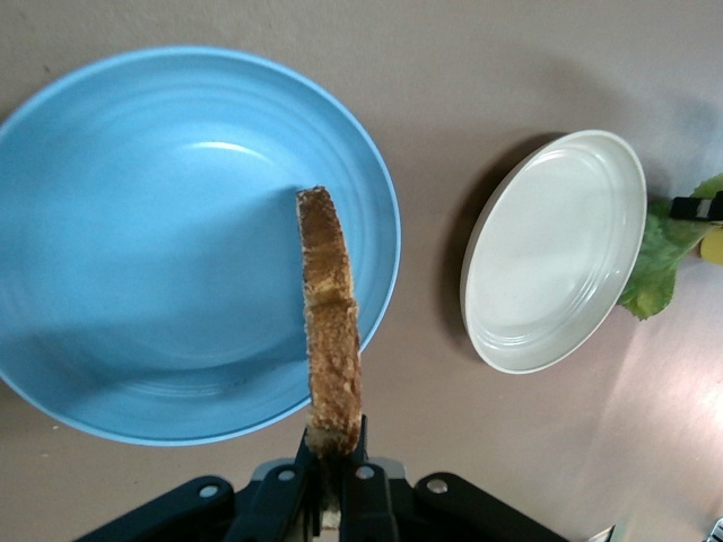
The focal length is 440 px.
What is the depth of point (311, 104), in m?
0.209
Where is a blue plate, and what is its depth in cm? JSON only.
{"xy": [154, 169], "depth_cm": 20.0}
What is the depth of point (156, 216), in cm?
20.8
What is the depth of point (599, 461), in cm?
58.1
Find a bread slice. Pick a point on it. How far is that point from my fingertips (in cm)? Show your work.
Where the fingertips would meet: at (337, 441), depth: about 16.4 cm
Bread slice: at (330, 304), depth: about 13.6 cm
Ahead = object depth - fingertip depth = 13.6 - 16.4 = -2.8 cm
Right of the fingertips: about 0.0 cm
Down from the fingertips: about -5.3 cm
Straight-line distance = sqrt(ahead^2 + right^2 + down^2) = sqrt((-2.8)^2 + 0.0^2 + (-5.3)^2) = 6.0 cm
